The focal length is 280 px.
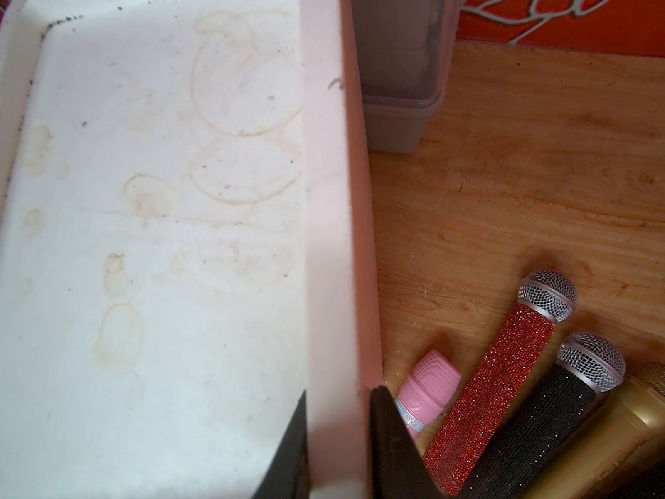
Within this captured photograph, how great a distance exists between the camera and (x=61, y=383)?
0.381 ft

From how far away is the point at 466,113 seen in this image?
1.180ft

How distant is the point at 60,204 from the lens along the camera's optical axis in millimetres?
132

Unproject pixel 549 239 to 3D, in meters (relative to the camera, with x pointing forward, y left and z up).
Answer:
(0.314, -0.255, 0.011)

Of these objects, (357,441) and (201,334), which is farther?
(201,334)

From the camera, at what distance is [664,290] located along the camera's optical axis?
0.284 m

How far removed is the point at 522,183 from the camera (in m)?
0.331

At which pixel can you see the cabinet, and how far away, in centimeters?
(149, 216), 12.2 centimeters

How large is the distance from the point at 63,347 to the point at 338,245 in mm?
124

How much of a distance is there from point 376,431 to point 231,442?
0.056 meters

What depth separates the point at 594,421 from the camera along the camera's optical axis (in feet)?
0.878

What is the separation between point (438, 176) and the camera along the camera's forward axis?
1.158 feet

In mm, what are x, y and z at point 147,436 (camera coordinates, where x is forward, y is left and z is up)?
(106, 66, -63)

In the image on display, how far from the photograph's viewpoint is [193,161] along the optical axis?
0.122m

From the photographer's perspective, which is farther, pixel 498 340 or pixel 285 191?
pixel 498 340

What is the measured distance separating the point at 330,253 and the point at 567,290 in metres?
0.301

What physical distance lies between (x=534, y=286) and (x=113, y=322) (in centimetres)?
33.3

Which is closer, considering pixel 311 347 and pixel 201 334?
pixel 311 347
